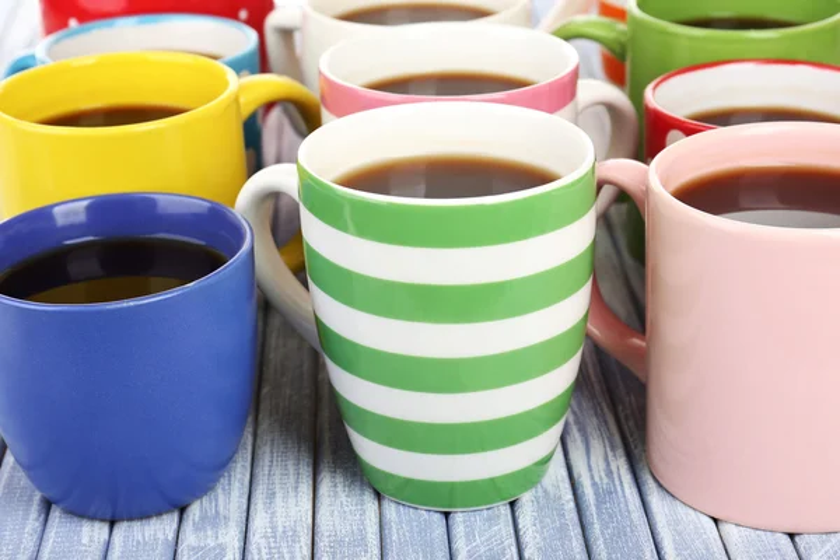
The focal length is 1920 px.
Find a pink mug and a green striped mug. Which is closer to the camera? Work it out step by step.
Pink mug: pixel (476, 59), depth ≈ 69.9 cm
Green striped mug: pixel (441, 296), depth ≈ 54.7 cm
Comparison: 54.7 < 69.9
Answer: green striped mug
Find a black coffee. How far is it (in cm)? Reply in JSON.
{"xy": [447, 178], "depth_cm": 61.6}
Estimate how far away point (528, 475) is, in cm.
59.0
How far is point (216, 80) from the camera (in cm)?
67.9
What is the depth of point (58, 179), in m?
0.625
